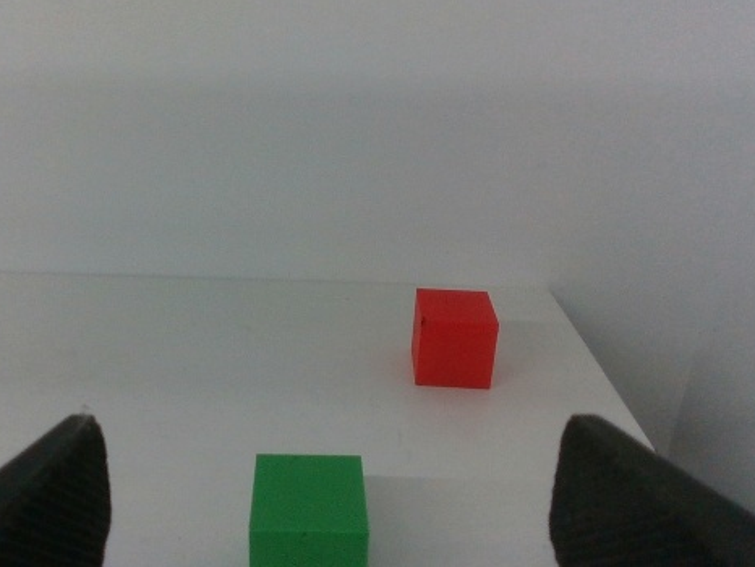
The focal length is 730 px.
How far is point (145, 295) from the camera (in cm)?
58.5
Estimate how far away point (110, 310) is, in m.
0.562
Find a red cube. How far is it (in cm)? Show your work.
Pixel: (454, 339)
Endpoints: (453, 386), (458, 290)
Size in the image = sqrt((458 - 453)^2 + (386 - 290)^2) = 96 px
True size ≈ 6.6 cm
Depth = focal length * true size / size in the image = 730 * 6.6 / 96 = 50.2 cm
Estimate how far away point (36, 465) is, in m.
0.095
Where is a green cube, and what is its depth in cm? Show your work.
Pixel: (308, 506)
Endpoints: (251, 510), (366, 510)
Size in the image = 366 - 251 = 115 px
True size ≈ 4.9 cm
Depth = focal length * true size / size in the image = 730 * 4.9 / 115 = 31.1 cm
